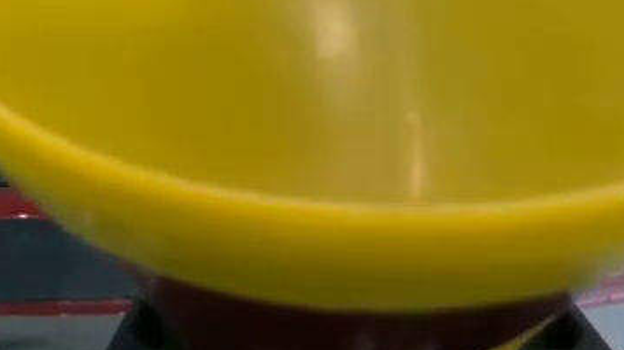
Q: At what distance from the camera does the spot at pixel (20, 328) appear? Tell me briefly.
A: Estimated at 1.004 meters.
Q: how far away is the spot at pixel (62, 340) from the camera in this shot
Tell me briefly.
A: Estimated at 1.005 meters.
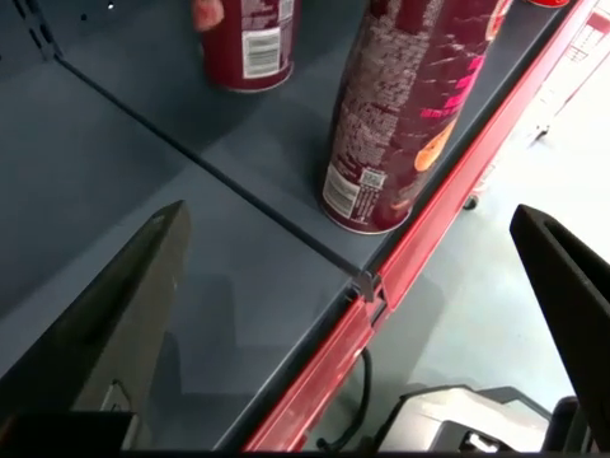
Q: At what distance from the camera does the spot at pixel (149, 300) appear? Tell me briefly.
A: Estimated at 0.095 meters.
Q: how far away is the spot at pixel (338, 435) from the camera in this shot
Tell me briefly.
A: Estimated at 1.023 meters.
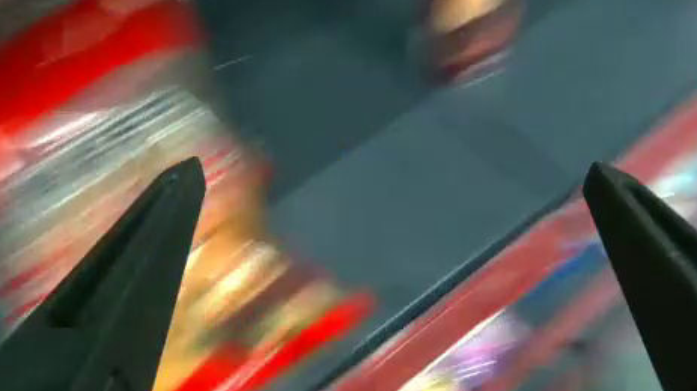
Q: At what distance from the camera does the spot at pixel (419, 26) appear? Tell me briefly.
A: Estimated at 0.469 meters.
Q: how far away is the spot at pixel (54, 134) from the camera in this shot
Tell me briefly.
A: Estimated at 0.285 meters.
